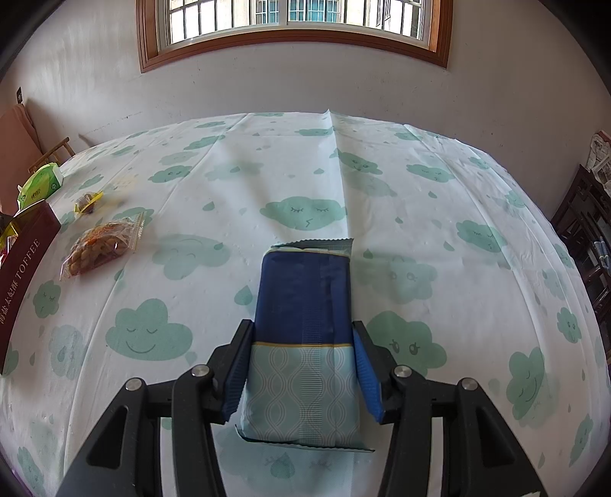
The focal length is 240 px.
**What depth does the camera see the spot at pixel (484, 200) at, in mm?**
about 232 mm

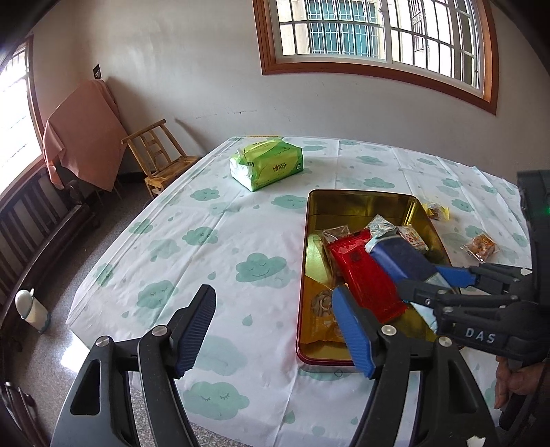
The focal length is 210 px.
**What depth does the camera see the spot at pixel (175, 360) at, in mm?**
about 63 mm

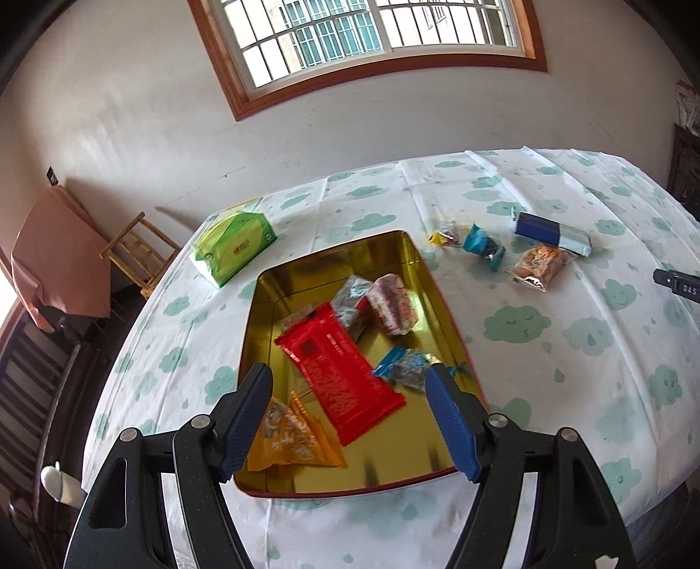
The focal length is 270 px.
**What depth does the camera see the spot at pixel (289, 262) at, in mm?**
about 296 mm

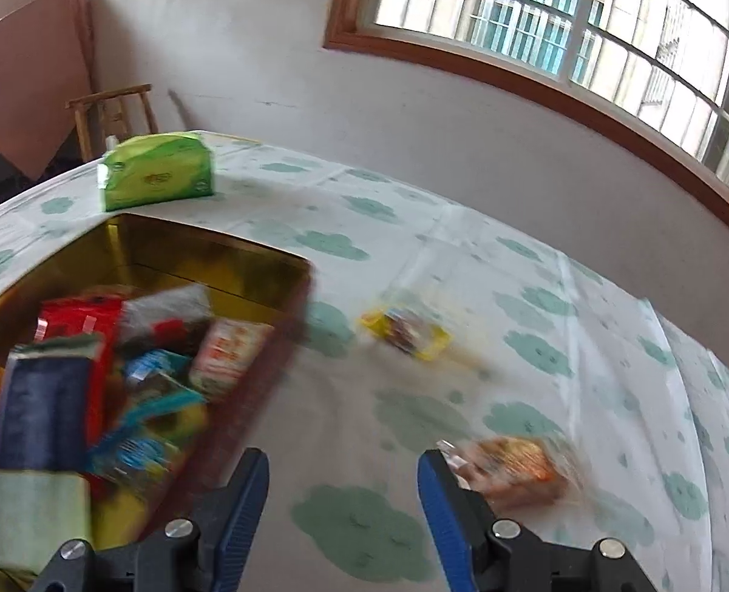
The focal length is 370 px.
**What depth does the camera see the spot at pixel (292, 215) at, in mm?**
about 389 mm

